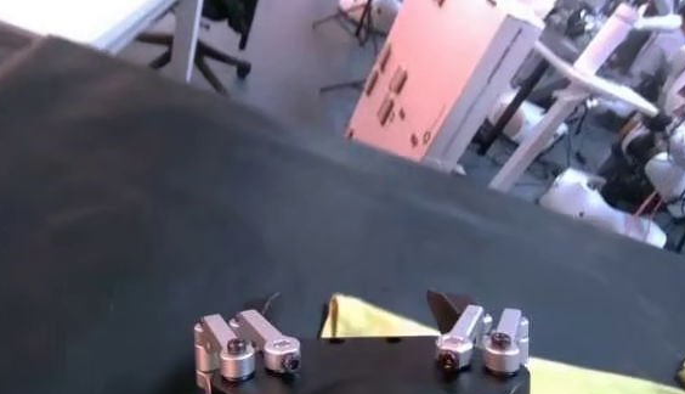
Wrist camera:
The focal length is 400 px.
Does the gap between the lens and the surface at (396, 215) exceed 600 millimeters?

no

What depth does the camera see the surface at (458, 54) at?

about 1085 millimeters

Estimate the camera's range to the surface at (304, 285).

about 262 millimeters

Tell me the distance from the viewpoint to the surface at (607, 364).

about 321 millimeters

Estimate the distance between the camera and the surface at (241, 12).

about 1579 millimeters

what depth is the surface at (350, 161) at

about 384 millimeters

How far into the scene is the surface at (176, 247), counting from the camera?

about 245 millimeters

